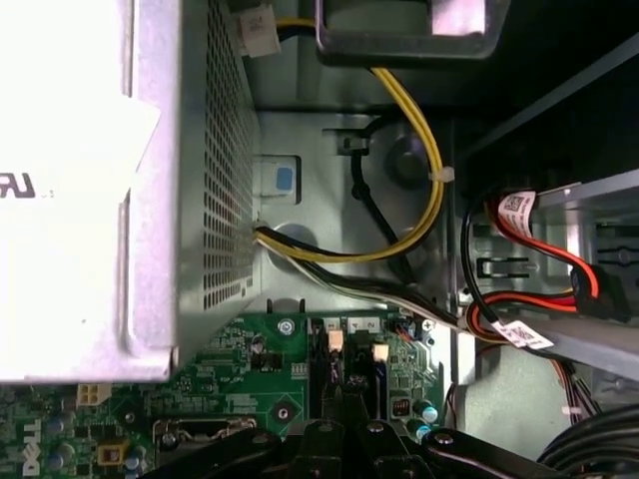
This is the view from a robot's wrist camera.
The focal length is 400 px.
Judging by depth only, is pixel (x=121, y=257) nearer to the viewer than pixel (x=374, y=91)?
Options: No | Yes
Yes
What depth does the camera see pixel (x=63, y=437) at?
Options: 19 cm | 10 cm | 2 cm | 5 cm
19 cm
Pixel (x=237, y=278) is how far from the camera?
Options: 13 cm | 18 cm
13 cm
